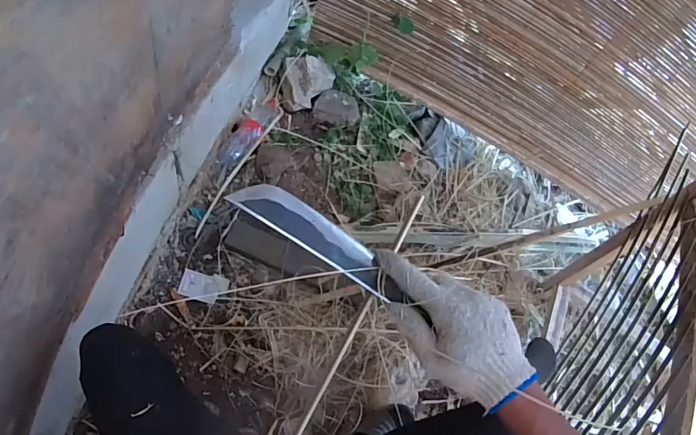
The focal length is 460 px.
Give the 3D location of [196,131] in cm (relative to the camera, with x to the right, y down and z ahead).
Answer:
(-30.4, -18.1, 89.5)

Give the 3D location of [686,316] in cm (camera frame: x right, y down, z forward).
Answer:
(57.3, 14.2, 61.2)

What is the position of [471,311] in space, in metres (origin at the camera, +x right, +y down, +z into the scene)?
(0.112, 0.082, 0.401)

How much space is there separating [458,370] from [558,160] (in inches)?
42.94

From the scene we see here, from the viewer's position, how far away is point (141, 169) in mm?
744

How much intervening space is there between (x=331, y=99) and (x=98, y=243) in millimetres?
772

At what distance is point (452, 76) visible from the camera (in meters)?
1.224

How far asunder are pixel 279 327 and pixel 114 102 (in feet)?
1.952

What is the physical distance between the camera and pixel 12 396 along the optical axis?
461 millimetres

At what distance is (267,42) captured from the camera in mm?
1135

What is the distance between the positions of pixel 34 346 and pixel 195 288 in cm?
46.3

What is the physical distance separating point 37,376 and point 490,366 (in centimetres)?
61.0

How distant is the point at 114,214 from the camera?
67.7 cm

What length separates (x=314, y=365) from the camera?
37.02 inches

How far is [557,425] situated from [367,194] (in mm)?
888

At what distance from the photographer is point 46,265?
0.509 metres

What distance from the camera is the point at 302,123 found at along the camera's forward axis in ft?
3.942

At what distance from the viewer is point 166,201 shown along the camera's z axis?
894 mm
